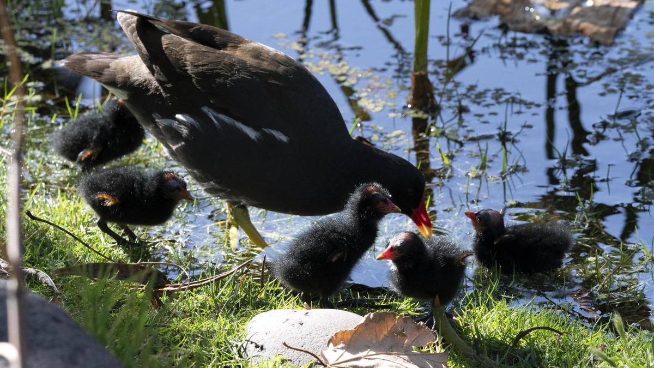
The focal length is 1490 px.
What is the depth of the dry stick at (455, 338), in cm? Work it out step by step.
Edge pixels: (435, 298), (494, 367)
True size ~ 37.5 cm
Size in pixels = sqrt((494 - 435)**2 + (367 - 298)**2) = 91 px
Depth = focal length * true size / size in pixels = 1490 * 37.5 / 91 = 614.0 cm
